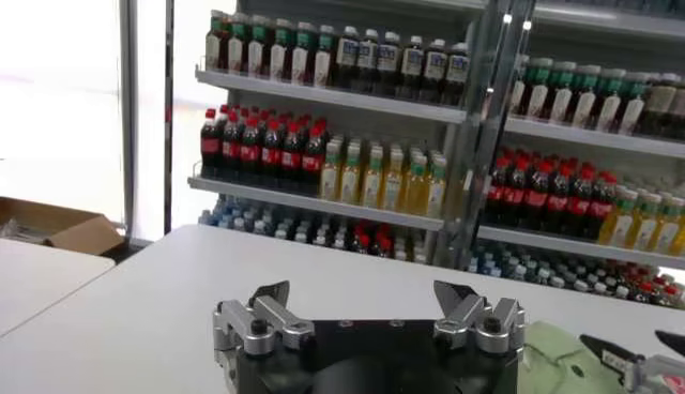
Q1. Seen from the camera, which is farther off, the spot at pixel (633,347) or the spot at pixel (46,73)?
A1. the spot at pixel (46,73)

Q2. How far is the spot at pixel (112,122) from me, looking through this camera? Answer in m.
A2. around 1.87 m

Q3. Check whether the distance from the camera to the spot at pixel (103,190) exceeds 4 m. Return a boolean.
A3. false

